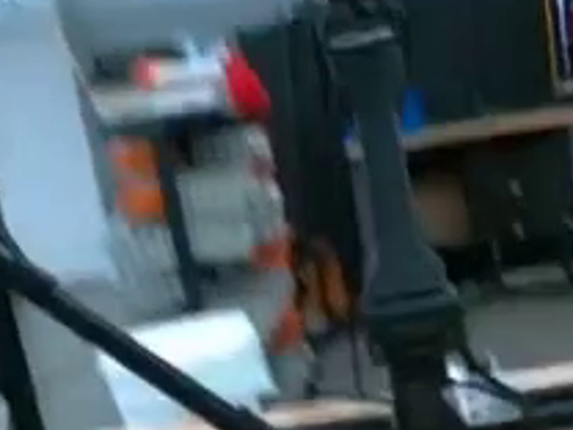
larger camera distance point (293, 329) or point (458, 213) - point (458, 213)
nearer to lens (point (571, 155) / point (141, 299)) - point (141, 299)
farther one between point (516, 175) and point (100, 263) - point (516, 175)
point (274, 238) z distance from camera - 3.10 m
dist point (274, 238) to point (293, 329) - 0.40 m
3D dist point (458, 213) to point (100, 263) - 1.69 m
